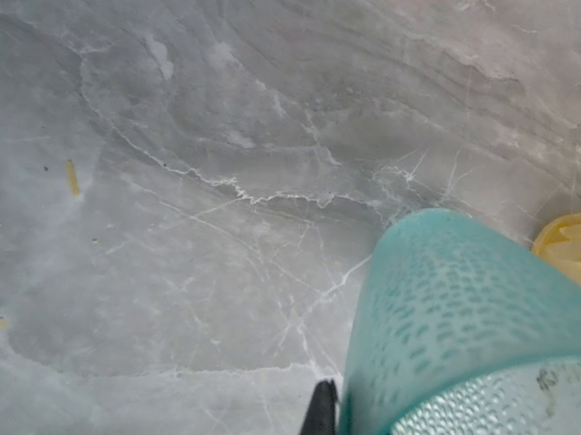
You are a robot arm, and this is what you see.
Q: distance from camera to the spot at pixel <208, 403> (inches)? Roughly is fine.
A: Roughly 8 in.
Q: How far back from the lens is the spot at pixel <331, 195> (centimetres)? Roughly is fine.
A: It's roughly 20 cm from the lens.
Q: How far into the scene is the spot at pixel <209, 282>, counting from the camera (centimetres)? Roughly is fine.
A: Around 20 cm.
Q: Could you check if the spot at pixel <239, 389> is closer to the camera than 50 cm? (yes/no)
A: yes
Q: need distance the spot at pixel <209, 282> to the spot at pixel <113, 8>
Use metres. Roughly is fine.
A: Close to 0.14 m.
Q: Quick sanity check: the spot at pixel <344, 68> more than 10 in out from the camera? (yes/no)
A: no
